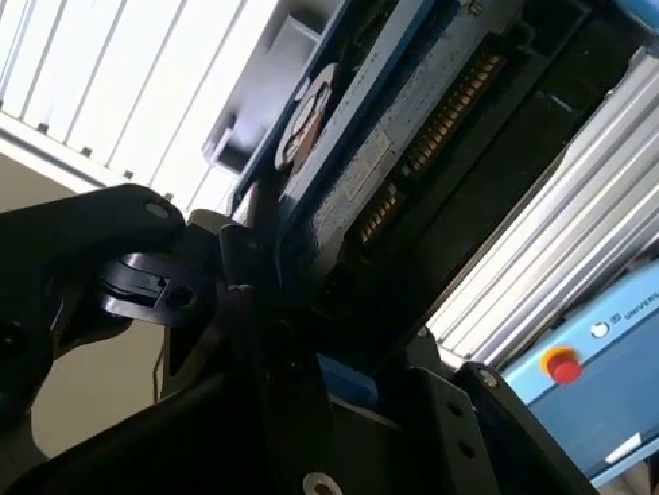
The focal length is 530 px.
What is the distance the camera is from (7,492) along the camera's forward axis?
5.3 centimetres

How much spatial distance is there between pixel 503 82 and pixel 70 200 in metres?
0.078

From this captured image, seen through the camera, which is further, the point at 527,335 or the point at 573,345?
the point at 527,335

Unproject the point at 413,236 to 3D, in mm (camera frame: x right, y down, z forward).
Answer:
(15, -2, 100)

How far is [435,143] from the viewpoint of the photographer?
99 millimetres

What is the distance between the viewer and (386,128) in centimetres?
11.3

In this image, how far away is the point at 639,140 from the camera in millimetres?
490

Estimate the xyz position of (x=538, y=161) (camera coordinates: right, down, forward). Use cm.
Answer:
(3.5, -1.4, 9.2)

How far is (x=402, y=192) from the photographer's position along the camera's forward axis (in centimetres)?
10.1

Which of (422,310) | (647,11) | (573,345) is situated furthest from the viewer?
(573,345)

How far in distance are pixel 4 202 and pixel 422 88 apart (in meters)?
1.454

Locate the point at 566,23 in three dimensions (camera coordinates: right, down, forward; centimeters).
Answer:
(3.7, -3.5, 8.7)

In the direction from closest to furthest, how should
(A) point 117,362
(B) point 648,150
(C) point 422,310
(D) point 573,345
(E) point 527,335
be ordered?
(C) point 422,310 < (B) point 648,150 < (D) point 573,345 < (E) point 527,335 < (A) point 117,362

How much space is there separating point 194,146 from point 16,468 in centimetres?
42.7

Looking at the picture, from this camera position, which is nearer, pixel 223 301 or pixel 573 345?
pixel 223 301

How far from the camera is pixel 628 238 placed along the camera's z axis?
53.4cm

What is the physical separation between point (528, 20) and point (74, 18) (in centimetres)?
42.0

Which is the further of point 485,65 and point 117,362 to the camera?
point 117,362

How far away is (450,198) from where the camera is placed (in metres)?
0.097

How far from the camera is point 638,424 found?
0.599m

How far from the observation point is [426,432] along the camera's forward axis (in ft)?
0.291

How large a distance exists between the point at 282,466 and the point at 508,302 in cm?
52.9
